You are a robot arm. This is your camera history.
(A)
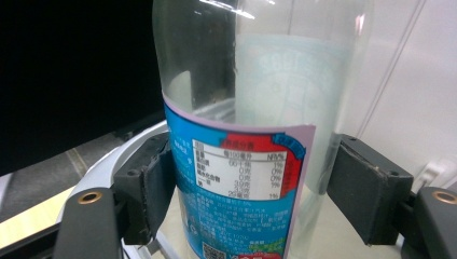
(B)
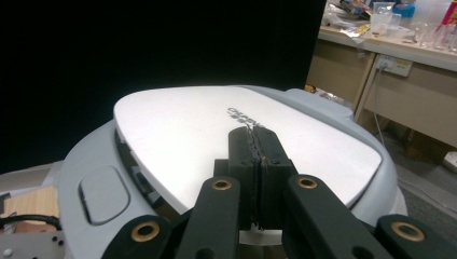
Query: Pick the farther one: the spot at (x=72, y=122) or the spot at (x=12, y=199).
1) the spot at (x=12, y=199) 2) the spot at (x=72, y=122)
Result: 2
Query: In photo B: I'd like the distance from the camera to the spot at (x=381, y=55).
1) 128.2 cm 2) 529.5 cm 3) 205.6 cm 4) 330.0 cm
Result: 1
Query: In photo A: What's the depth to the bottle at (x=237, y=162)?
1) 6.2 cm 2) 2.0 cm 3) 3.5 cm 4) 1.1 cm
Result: 1
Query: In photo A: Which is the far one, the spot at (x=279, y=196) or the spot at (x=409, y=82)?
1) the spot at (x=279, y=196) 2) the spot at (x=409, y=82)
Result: 2
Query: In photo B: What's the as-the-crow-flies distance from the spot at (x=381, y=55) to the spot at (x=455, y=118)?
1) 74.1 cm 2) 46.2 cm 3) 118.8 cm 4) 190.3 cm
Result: 2
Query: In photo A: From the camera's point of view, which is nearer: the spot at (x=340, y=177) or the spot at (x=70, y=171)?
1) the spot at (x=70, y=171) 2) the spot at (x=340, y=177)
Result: 2
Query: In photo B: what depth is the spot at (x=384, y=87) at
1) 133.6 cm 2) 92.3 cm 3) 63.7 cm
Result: 1
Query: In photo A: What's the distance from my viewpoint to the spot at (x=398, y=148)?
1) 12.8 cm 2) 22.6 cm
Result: 1
